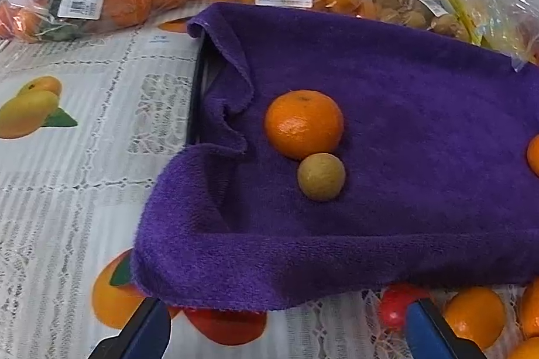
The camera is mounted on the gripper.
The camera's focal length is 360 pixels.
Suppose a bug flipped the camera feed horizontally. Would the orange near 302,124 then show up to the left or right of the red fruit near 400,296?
Right
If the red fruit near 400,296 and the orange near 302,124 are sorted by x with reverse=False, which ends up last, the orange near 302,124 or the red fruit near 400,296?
The red fruit
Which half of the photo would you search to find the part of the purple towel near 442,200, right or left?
Right
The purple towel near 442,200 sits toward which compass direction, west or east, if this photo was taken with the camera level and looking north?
East
